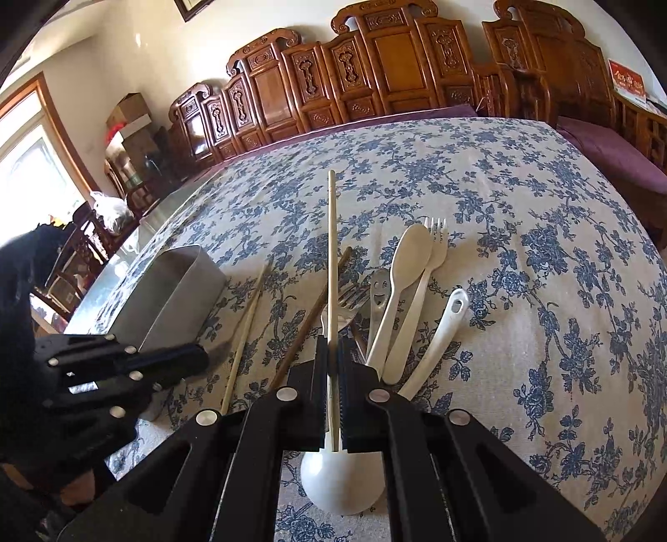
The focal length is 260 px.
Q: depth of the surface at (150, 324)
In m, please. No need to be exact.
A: 0.29 m, roughly.
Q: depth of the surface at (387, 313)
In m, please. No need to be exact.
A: 0.18 m, roughly.
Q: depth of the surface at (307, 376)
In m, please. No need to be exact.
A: 0.09 m, roughly.
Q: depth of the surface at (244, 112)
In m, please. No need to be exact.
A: 1.24 m, roughly.
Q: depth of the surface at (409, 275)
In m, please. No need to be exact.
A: 0.20 m, roughly.
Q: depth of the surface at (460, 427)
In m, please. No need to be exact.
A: 0.06 m, roughly.
